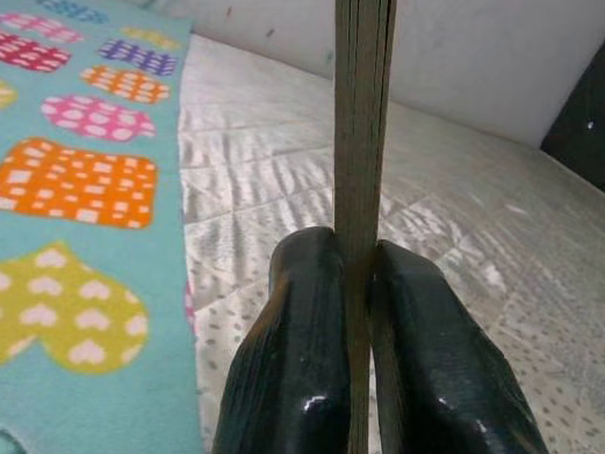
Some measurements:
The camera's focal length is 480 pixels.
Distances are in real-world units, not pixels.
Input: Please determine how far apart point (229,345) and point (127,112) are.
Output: 0.416 meters
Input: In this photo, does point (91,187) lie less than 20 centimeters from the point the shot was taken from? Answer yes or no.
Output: no
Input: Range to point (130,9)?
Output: 1.116 meters
